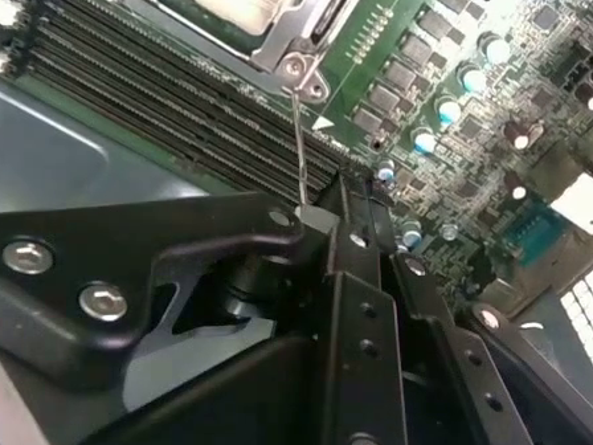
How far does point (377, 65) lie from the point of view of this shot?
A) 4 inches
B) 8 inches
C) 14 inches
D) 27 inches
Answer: B)
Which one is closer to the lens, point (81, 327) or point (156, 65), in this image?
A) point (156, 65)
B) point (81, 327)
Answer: B)
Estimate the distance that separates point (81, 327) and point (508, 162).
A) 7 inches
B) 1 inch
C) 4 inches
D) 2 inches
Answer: A)
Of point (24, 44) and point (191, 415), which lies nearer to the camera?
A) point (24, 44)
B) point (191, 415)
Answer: B)
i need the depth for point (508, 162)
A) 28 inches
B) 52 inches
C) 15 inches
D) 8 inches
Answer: D)
